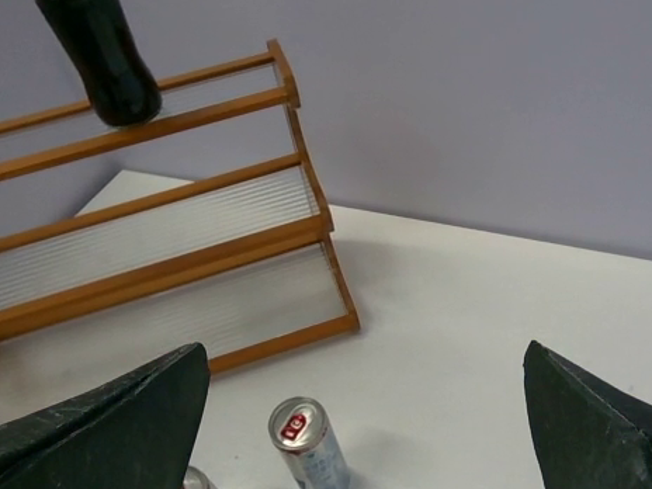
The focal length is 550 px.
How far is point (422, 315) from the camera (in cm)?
70.9
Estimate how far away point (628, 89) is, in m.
0.586
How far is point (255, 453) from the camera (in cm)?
60.8
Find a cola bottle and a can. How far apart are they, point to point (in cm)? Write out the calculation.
Cola bottle: pixel (79, 3), depth ≈ 43.2 cm
Can: pixel (301, 429), depth ≈ 47.4 cm
Difference across the image ≈ 38.6 cm
Depth difference = 47.4 − 43.2 = 4.2 cm
Total distance = √(difference across the image² + depth difference²) = √(38.6² + 4.2²) = 38.8 cm
